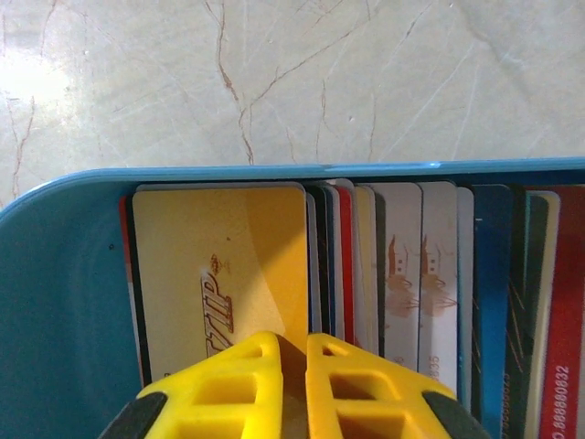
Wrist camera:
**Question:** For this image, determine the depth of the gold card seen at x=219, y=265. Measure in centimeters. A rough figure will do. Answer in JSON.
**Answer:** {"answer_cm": 9}

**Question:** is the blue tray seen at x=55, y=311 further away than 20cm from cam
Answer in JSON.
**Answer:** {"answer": false}

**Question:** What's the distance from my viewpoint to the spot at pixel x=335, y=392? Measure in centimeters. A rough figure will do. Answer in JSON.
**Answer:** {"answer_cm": 7}

